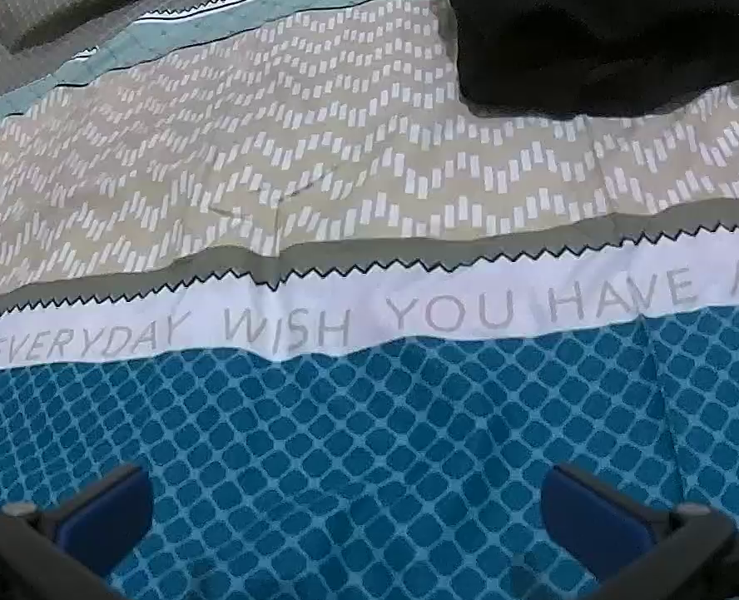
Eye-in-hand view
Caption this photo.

A robot gripper's view of a patterned fabric with printed lettering.

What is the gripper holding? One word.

Nothing

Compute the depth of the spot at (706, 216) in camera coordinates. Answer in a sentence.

The depth of the spot at (706, 216) is 10.1 inches.

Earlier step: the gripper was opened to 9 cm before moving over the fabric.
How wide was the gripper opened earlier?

9 cm

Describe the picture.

Two gripper fingers with blue pads are open over a cloth with a blue lattice pattern, a white band of lettering and a beige zigzag pattern, with a black item lying at the top right.

